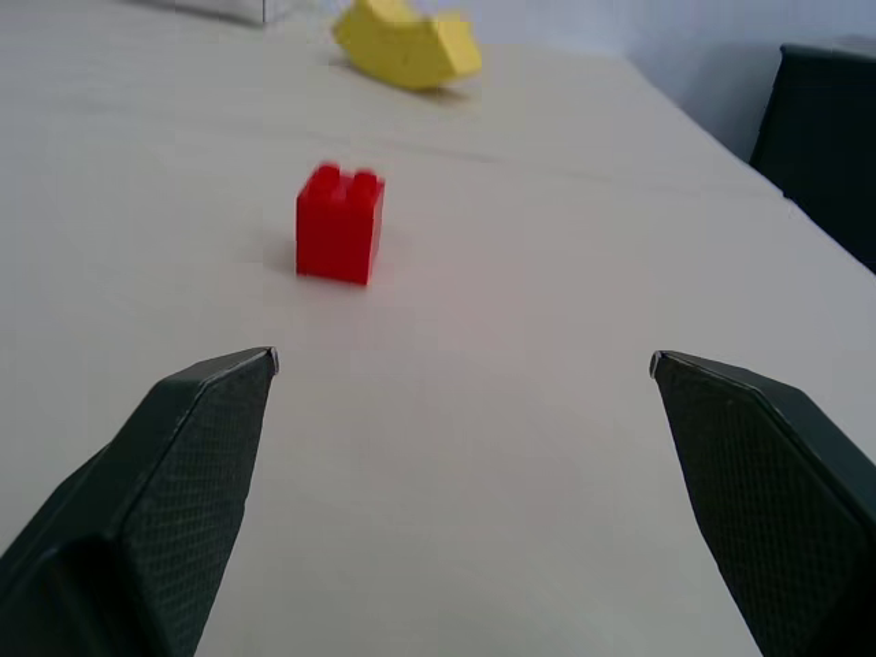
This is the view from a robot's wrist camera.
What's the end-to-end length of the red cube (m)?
approximately 0.048 metres
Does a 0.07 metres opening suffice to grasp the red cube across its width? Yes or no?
yes
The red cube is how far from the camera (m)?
approximately 0.220 metres
